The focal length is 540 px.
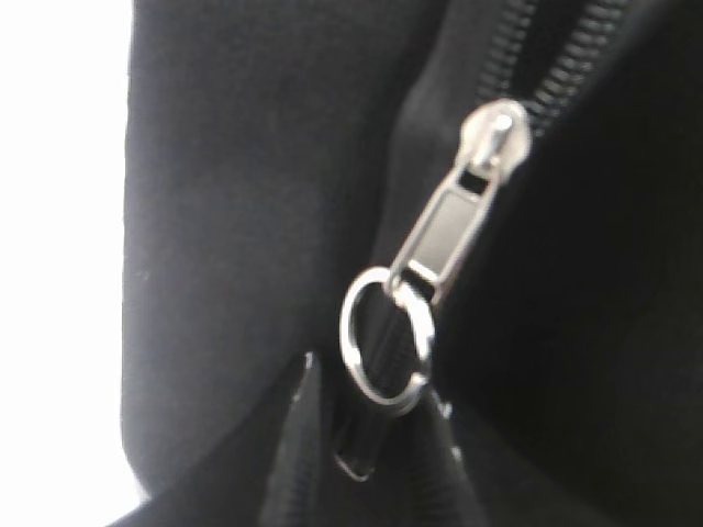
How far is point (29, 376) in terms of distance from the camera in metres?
0.20

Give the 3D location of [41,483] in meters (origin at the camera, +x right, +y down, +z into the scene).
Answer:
(-0.098, 0.074, 0.170)

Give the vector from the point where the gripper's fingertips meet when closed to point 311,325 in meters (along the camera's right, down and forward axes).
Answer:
(-0.012, -0.015, 0.003)

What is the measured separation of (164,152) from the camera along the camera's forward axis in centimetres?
12.6

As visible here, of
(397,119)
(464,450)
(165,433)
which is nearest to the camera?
(464,450)

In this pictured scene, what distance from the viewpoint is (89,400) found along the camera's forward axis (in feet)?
0.63

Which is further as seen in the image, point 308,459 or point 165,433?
point 165,433

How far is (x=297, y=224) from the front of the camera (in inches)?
4.75

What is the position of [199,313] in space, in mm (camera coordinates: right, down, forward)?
(-39, 16, 134)

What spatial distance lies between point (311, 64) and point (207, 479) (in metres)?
0.08

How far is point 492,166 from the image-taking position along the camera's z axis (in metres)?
0.09

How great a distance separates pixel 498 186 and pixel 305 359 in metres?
0.05

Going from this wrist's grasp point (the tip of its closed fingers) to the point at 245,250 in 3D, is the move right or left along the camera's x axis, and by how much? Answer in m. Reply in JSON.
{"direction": "left", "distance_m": 0.028}

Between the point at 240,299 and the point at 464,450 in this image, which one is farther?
the point at 240,299

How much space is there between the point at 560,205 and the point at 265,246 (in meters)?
0.06

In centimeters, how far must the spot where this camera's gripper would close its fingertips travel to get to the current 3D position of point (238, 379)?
3.5

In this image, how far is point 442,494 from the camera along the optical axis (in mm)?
77

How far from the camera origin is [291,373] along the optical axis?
104 mm

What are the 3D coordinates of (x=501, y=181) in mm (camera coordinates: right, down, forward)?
(24, -11, 88)

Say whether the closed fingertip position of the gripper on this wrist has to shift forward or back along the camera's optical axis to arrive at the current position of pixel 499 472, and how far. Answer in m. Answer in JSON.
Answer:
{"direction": "back", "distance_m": 0.046}

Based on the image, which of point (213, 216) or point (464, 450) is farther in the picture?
point (213, 216)

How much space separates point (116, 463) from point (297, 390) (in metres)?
0.11

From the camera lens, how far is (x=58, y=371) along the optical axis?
19.9cm

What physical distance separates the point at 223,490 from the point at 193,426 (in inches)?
3.17

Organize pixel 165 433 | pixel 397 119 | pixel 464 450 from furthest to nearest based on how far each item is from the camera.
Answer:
pixel 165 433 > pixel 397 119 > pixel 464 450

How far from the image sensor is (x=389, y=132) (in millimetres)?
107
